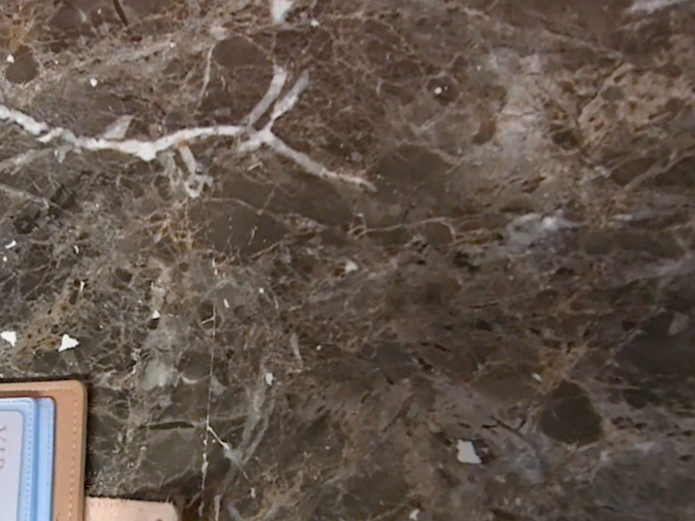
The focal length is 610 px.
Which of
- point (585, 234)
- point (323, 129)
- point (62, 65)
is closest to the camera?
point (585, 234)

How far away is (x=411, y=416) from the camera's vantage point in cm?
20.2

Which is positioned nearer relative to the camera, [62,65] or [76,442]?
[76,442]

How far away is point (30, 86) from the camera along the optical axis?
25.7 cm

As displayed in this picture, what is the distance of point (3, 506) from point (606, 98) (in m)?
0.240

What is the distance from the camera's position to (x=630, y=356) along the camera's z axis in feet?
0.660

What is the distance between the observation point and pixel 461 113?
0.229 meters

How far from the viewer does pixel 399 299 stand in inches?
8.39

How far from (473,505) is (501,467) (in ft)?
0.044

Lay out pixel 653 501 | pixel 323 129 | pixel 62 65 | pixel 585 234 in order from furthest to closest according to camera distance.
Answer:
pixel 62 65, pixel 323 129, pixel 585 234, pixel 653 501

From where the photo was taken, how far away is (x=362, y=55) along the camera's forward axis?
0.240 m

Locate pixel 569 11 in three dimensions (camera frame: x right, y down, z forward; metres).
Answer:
(0.065, -0.071, 0.235)

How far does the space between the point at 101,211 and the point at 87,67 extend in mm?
61

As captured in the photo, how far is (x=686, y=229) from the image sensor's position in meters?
0.211

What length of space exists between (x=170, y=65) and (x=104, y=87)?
30mm

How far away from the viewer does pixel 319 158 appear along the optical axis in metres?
0.231

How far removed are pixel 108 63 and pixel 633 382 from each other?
21.8 cm

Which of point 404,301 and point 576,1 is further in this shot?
point 576,1

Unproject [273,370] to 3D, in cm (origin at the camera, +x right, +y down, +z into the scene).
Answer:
(-2.6, 3.6, 21.0)

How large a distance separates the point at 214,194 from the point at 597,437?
14.6 cm

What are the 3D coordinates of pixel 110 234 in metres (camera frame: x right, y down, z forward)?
(-0.093, -0.010, 0.232)

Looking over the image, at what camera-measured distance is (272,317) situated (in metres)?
0.216

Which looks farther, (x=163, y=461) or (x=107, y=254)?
(x=107, y=254)
